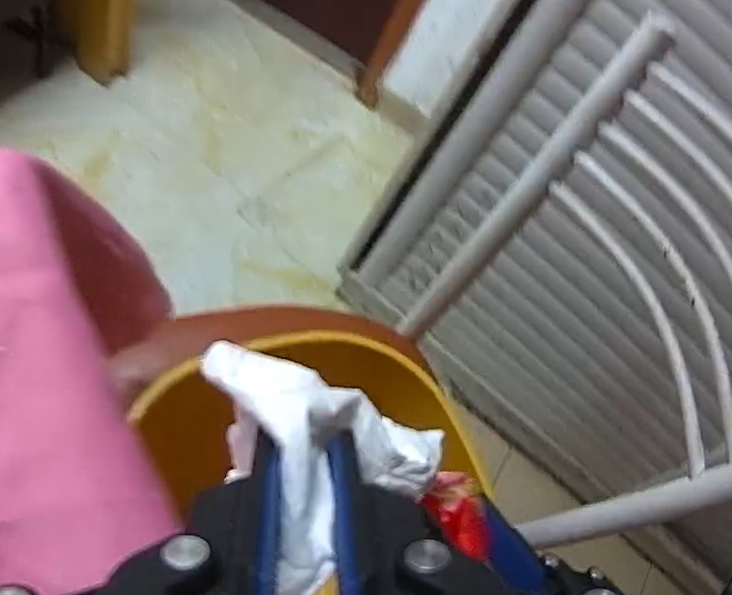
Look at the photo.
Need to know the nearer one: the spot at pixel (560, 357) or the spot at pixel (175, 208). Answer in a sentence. In this photo, of the spot at pixel (560, 357) and the spot at pixel (175, 208), the one closer to the camera is the spot at pixel (560, 357).
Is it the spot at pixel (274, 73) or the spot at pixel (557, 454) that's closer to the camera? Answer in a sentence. From the camera's viewpoint, the closer of the spot at pixel (274, 73) and the spot at pixel (557, 454) is the spot at pixel (557, 454).
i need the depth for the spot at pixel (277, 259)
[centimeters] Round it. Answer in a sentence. Judging by eye, the spot at pixel (277, 259) is 116 centimeters from the camera.
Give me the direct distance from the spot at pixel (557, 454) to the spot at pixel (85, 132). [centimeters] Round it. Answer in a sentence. The straight-line distance between the spot at pixel (557, 454) and the spot at pixel (85, 132) is 123 centimeters.
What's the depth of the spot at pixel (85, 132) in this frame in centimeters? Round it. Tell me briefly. The depth of the spot at pixel (85, 132) is 113 centimeters.
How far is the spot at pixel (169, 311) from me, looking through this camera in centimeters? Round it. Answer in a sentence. The spot at pixel (169, 311) appears at a camera distance of 40 centimeters.
